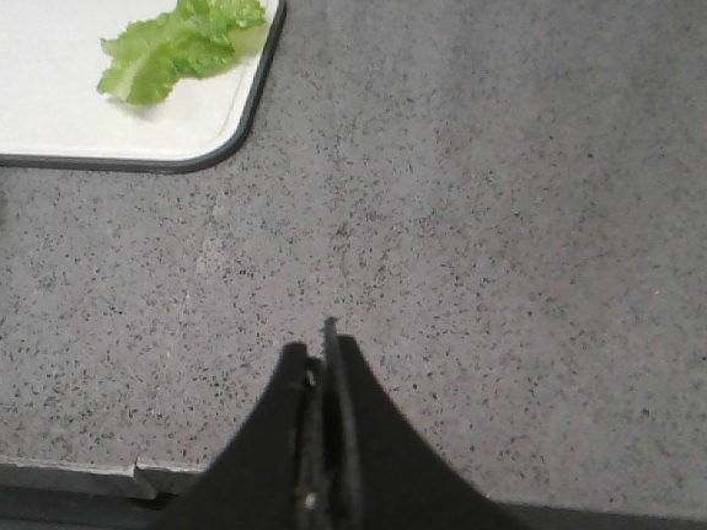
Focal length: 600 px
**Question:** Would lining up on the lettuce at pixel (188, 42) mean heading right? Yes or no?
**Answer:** no

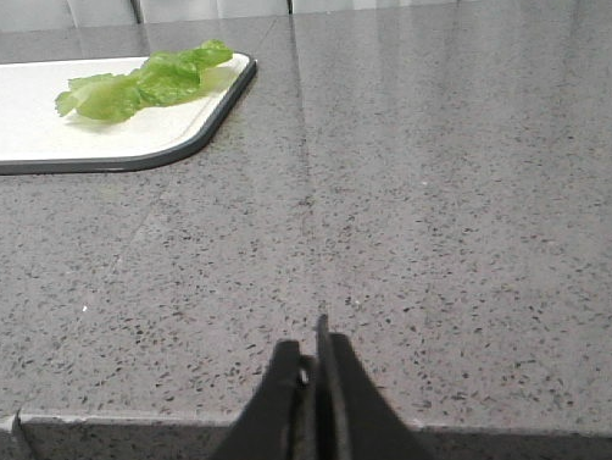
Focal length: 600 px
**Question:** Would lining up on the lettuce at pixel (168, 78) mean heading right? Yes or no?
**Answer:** no

